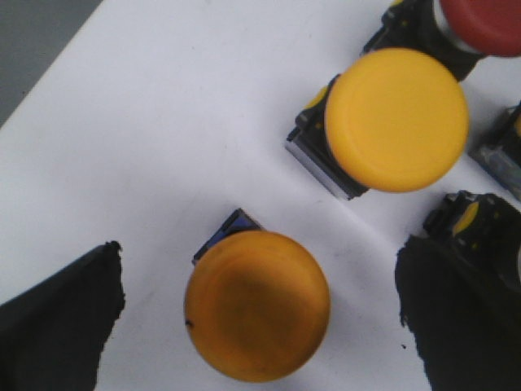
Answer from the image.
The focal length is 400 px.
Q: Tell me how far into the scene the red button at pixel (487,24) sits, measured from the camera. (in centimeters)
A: 10.8cm
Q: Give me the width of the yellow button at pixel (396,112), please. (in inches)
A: 1.5in
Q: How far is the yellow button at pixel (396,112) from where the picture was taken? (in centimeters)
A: 10.5cm
